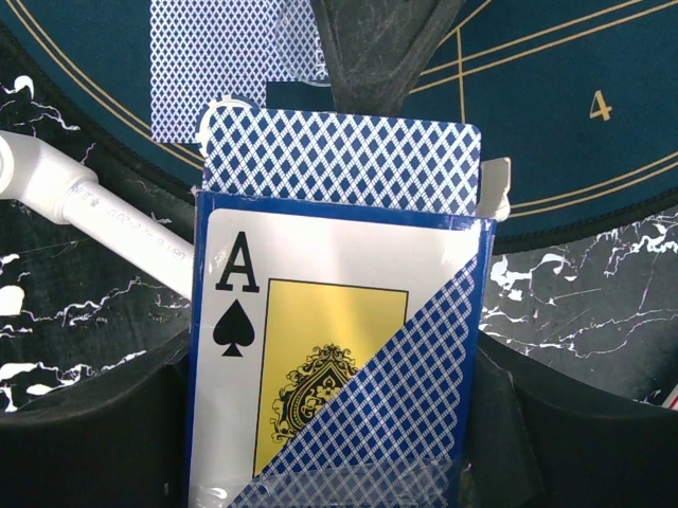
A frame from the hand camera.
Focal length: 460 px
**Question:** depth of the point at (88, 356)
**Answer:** Roughly 26.9 cm.

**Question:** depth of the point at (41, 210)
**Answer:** Roughly 23.2 cm.

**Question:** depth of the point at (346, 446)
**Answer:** Roughly 10.2 cm.

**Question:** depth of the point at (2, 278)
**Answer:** Roughly 26.8 cm.

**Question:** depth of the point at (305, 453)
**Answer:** Roughly 10.2 cm.

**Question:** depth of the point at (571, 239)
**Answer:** Roughly 24.4 cm.

